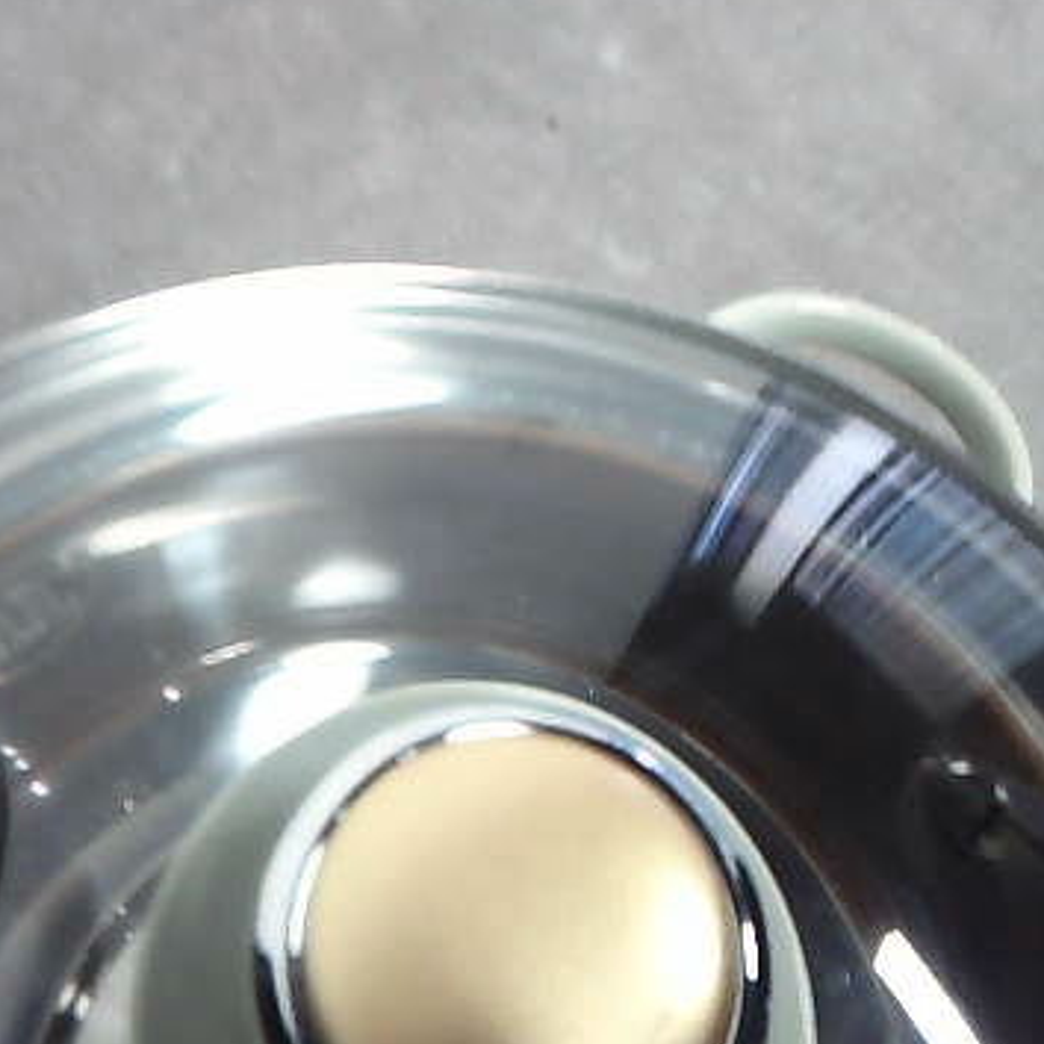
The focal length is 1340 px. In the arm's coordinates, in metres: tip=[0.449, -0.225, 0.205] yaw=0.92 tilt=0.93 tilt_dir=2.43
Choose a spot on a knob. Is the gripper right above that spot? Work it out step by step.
Knob: pixel (517, 954)
Going straight down, the gripper lands at: (463, 797)
Gap right in the image ≈ 0.004 m
Gap up in the image ≈ -0.017 m
Image right, in the arm's axes = (cos(yaw), sin(yaw)) = (cos(0.92), sin(0.92)) = (0.606, 0.796)
Image up, in the arm's axes = (-sin(yaw), cos(yaw)) = (-0.796, 0.606)
Move = gap right · image right + gap up · image up = 0.004 · (0.606, 0.796) + (-0.017) · (-0.796, 0.606) = (0.016, -0.007) m
Target = tip + move = (0.449, -0.225) + (0.016, -0.007) = (0.465, -0.232) m
Distance to move = √(0.016² + (-0.007)²) = 0.017 m
Lined up (within 0.02 m)? 0.017 < 0.02, so yes
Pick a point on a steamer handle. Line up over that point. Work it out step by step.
Steamer handle: pixel (886, 364)
Going straight down, the gripper lands at: (463, 797)
Gap right in the image ≈ 0.086 m
Gap up in the image ≈ 0.113 m
Image right, in the arm's axes = (cos(yaw), sin(yaw)) = (cos(0.92), sin(0.92)) = (0.606, 0.796)
Image up, in the arm's axes = (-sin(yaw), cos(yaw)) = (-0.796, 0.606)
Move = gap right · image right + gap up · image up = 0.086 · (0.606, 0.796) + 0.113 · (-0.796, 0.606) = (-0.038, 0.137) m
Target = tip + move = (0.449, -0.225) + (-0.038, 0.137) = (0.411, -0.088) m
Distance to move = √((-0.038)² + 0.137²) = 0.142 m
Already lined up (within 0.02 m)? 0.142 ≥ 0.02, so no
